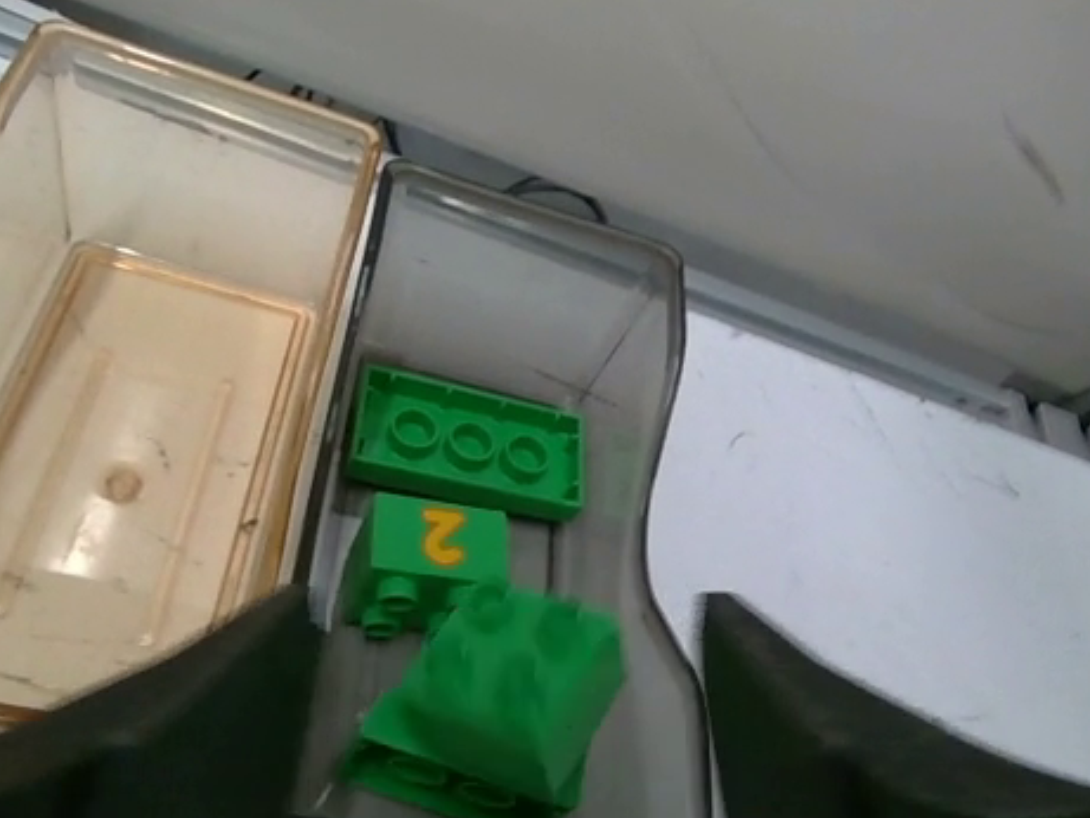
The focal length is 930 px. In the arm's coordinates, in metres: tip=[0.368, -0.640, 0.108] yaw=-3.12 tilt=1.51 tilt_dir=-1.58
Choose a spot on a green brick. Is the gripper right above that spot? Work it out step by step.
Green brick: pixel (419, 547)
Going straight down, the gripper lands at: (443, 698)
Offset right in the picture ≈ -0.005 m
Offset up in the picture ≈ 0.040 m
Picture right, in the arm's axes = (cos(yaw), sin(yaw)) = (cos(-3.12), sin(-3.12)) = (-1.000, -0.022)
Picture up, in the arm's axes = (-sin(yaw), cos(yaw)) = (0.022, -1.000)
Move = offset right × picture right + offset up × picture up = -0.005 × (-1.000, -0.022) + 0.040 × (0.022, -1.000) = (0.006, -0.040) m
Goal = tip + move = (0.368, -0.640) + (0.006, -0.040) = (0.374, -0.680) m
Length of the move = √(0.006² + (-0.040)²) = 0.040 m
Lined up (within 0.02 m)? 0.040 ≥ 0.02, so no
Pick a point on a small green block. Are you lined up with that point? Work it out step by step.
Small green block: pixel (436, 438)
Going straight down, the gripper lands at: (443, 698)
Offset right in the picture ≈ 0.000 m
Offset up in the picture ≈ 0.087 m
Picture right, in the arm's axes = (cos(yaw), sin(yaw)) = (cos(-3.12), sin(-3.12)) = (-1.000, -0.022)
Picture up, in the arm's axes = (-sin(yaw), cos(yaw)) = (0.022, -1.000)
Move = offset right × picture right + offset up × picture up = 0.000 × (-1.000, -0.022) + 0.087 × (0.022, -1.000) = (0.002, -0.087) m
Goal = tip + move = (0.368, -0.640) + (0.002, -0.087) = (0.370, -0.727) m
Length of the move = √(0.002² + (-0.087)²) = 0.087 m
Lined up (within 0.02 m)? 0.087 ≥ 0.02, so no
